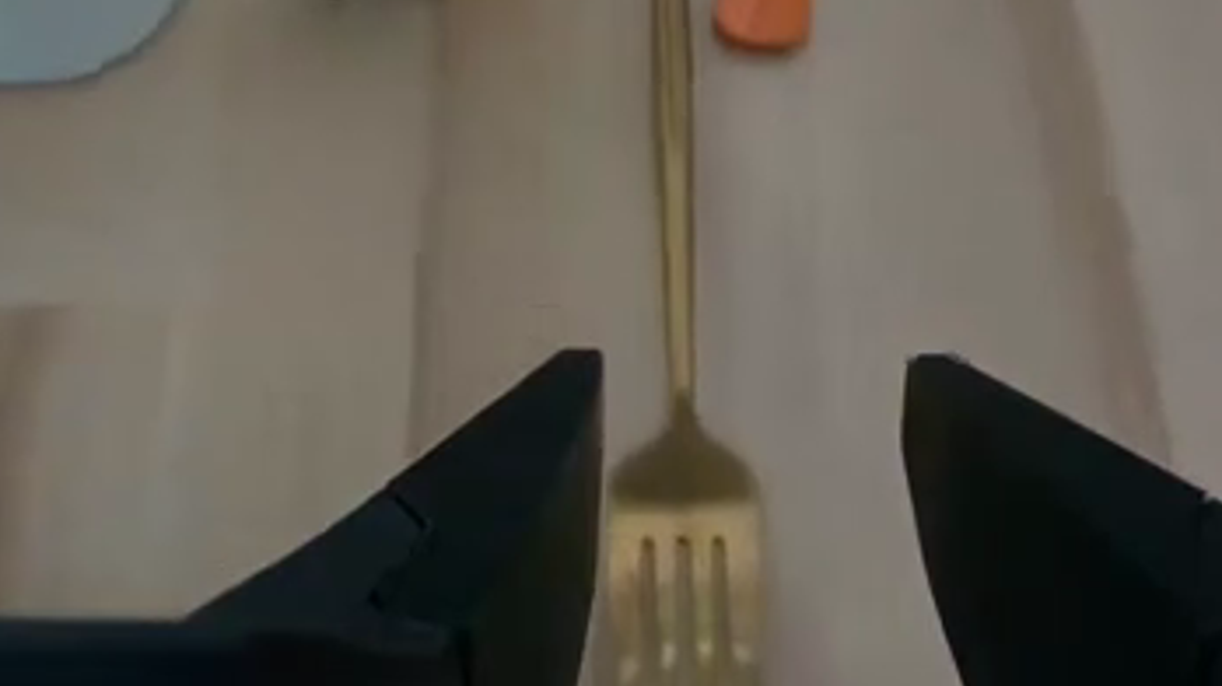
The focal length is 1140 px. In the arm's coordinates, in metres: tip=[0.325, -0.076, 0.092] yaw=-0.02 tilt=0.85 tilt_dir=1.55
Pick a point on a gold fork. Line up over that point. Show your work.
Gold fork: at (681, 491)
Spot straight below the gripper: (729, 605)
Gap right in the image ≈ -0.008 m
Gap up in the image ≈ 0.020 m
Image right, in the arm's axes = (cos(yaw), sin(yaw)) = (cos(-0.02), sin(-0.02)) = (1.000, -0.020)
Image up, in the arm's axes = (-sin(yaw), cos(yaw)) = (0.020, 1.000)
Move = gap right × image right + gap up × image up = -0.008 × (1.000, -0.020) + 0.020 × (0.020, 1.000) = (-0.008, 0.020) m
New position = tip + move = (0.325, -0.076) + (-0.008, 0.020) = (0.317, -0.056) m
Length of the move = √((-0.008)² + 0.020²) = 0.022 m
Lined up to begin with (within 0.02 m)? 0.022 ≥ 0.02, so no
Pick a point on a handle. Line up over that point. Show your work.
Handle: at (674, 12)
Spot straight below the gripper: (729, 605)
Gap right in the image ≈ -0.009 m
Gap up in the image ≈ 0.120 m
Image right, in the arm's axes = (cos(yaw), sin(yaw)) = (cos(-0.02), sin(-0.02)) = (1.000, -0.020)
Image up, in the arm's axes = (-sin(yaw), cos(yaw)) = (0.020, 1.000)
Move = gap right × image right + gap up × image up = -0.009 × (1.000, -0.020) + 0.120 × (0.020, 1.000) = (-0.007, 0.120) m
New position = tip + move = (0.325, -0.076) + (-0.007, 0.120) = (0.318, 0.044) m
Length of the move = √((-0.007)² + 0.120²) = 0.120 m
Lined up to begin with (within 0.02 m)? 0.120 ≥ 0.02, so no
